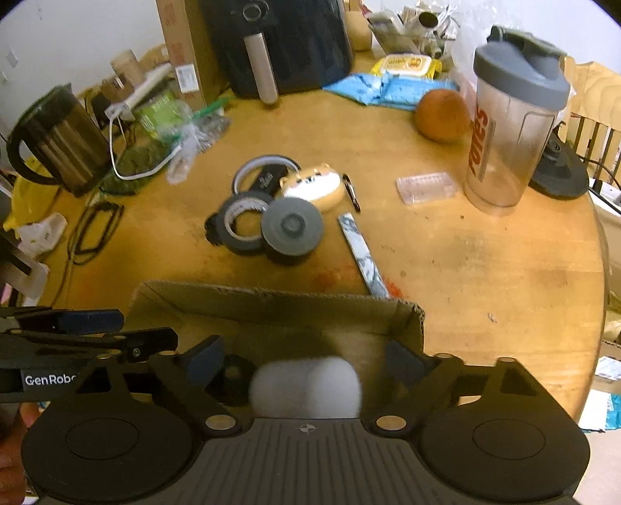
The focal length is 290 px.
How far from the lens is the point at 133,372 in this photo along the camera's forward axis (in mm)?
74

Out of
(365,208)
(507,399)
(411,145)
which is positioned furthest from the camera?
(411,145)

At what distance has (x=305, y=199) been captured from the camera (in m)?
0.29

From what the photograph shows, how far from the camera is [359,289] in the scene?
27.0 cm

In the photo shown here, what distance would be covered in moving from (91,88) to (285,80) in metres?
1.00

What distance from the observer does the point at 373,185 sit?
33.1 centimetres

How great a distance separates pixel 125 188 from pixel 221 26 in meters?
0.34

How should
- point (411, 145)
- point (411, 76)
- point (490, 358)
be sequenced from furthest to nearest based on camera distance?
1. point (411, 76)
2. point (411, 145)
3. point (490, 358)

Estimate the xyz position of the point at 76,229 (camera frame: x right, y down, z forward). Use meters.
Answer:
(-0.471, -0.082, 0.455)

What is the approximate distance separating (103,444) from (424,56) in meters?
0.61

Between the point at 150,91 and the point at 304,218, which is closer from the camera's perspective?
the point at 304,218

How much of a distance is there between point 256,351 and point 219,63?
56.4cm

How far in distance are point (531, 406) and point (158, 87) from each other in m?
0.65

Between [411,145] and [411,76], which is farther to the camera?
[411,76]

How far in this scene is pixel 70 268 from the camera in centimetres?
39.8

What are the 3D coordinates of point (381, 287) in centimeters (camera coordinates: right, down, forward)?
(6.7, 1.6, 25.6)

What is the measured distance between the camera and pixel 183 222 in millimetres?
372

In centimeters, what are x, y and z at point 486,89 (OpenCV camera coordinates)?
(15.0, -15.0, 17.4)

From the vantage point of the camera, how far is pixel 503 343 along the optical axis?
212mm

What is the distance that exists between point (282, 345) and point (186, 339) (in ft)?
0.35

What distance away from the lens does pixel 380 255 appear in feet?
0.93

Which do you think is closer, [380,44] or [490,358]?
[490,358]

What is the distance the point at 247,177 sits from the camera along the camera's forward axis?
14.62 inches
